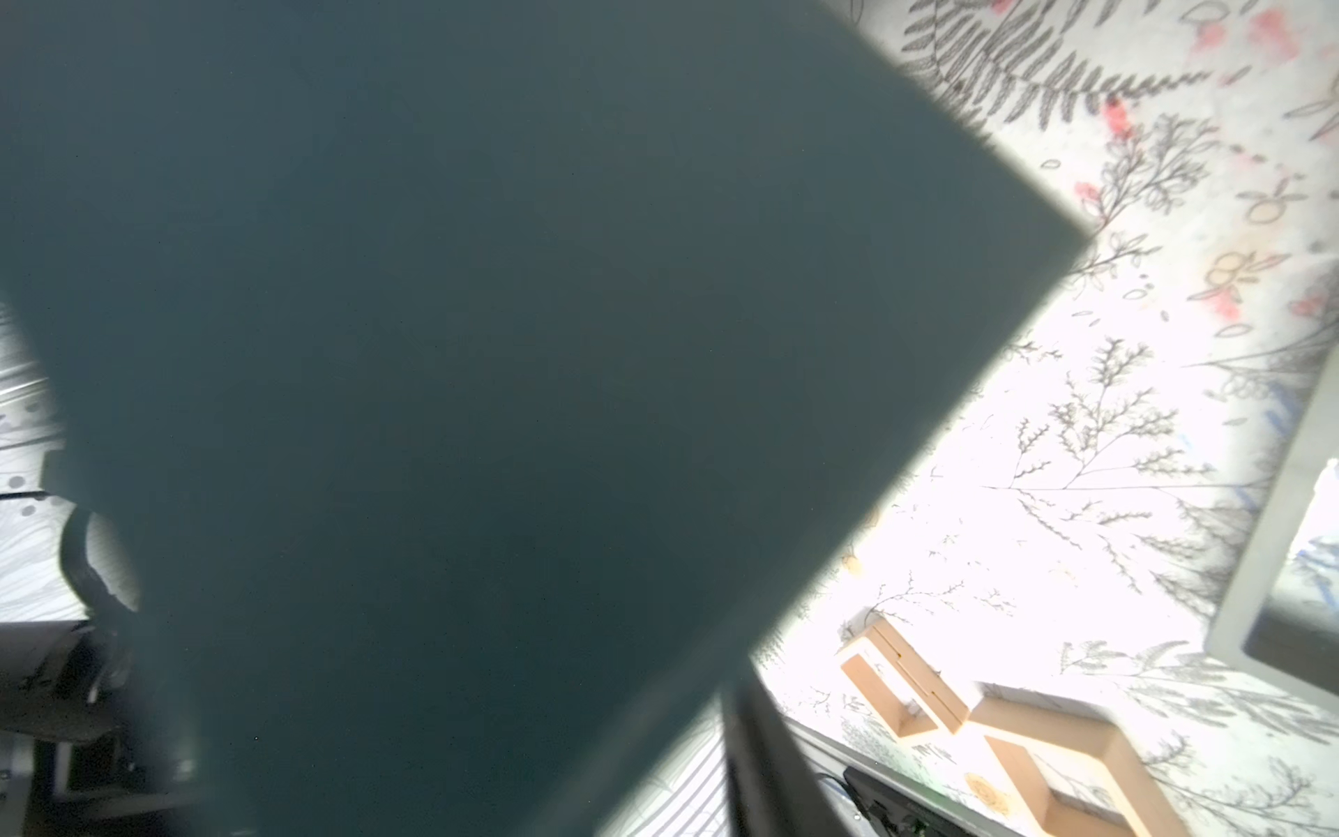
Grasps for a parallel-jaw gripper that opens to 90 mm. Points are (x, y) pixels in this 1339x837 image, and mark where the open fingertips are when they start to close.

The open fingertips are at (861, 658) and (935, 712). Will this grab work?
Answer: No

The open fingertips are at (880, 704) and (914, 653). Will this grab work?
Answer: Yes

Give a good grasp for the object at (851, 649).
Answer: [[846, 625], [952, 743]]

